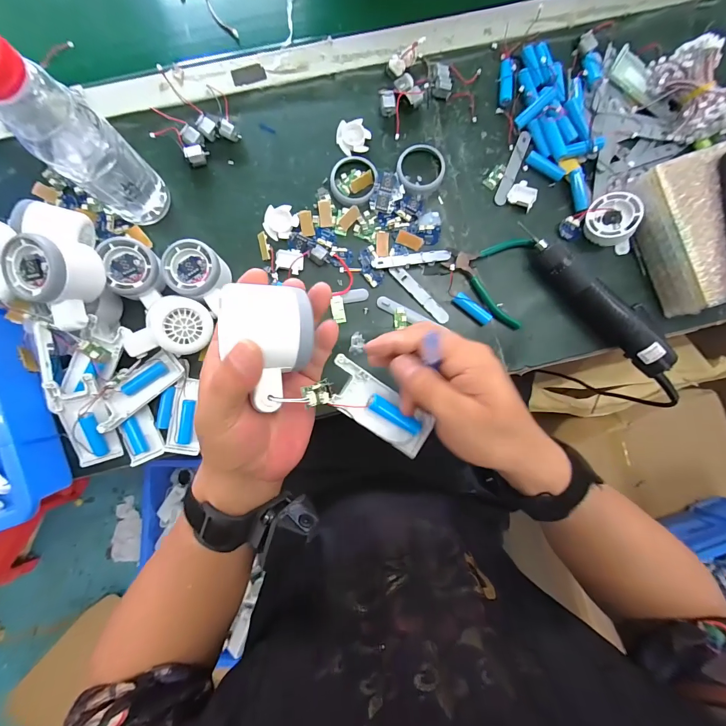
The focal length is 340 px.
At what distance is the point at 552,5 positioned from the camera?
0.42m

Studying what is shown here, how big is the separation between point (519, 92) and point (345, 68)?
8.48 inches

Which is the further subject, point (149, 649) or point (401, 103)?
point (401, 103)

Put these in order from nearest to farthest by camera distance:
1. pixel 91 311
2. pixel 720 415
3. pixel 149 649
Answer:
pixel 149 649 < pixel 91 311 < pixel 720 415

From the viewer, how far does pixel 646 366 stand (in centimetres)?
39.2

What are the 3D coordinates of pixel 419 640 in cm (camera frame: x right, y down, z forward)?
(3.7, 18.0, 22.1)

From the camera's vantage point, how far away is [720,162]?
1.231ft

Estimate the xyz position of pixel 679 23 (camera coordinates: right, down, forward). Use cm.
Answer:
(38.3, -41.2, 42.1)

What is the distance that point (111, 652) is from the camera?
0.871 feet

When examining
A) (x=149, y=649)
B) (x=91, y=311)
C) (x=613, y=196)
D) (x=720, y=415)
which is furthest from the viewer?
(x=720, y=415)

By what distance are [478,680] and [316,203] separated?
0.45m

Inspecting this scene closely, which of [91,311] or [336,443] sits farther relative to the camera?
[336,443]

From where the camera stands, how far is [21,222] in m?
0.34

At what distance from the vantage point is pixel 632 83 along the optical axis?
42.9 cm

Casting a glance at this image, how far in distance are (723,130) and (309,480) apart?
2.171 ft

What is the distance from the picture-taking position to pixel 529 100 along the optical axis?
419mm

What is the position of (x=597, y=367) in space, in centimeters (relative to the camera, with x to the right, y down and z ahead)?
(51.6, 1.1, 75.7)

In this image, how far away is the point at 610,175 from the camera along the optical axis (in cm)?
42.4

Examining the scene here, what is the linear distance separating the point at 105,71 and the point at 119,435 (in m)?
0.43

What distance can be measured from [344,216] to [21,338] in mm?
379

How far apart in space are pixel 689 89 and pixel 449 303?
36.4 centimetres

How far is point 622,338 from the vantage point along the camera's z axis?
39.5 cm

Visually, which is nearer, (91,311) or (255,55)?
(91,311)
